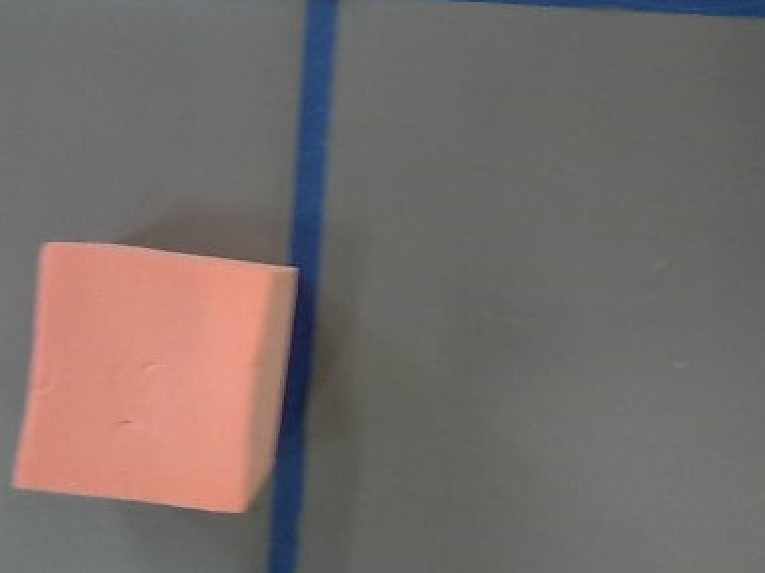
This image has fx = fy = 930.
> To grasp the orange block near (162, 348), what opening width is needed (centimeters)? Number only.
6.6
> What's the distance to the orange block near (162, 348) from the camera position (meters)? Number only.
0.232
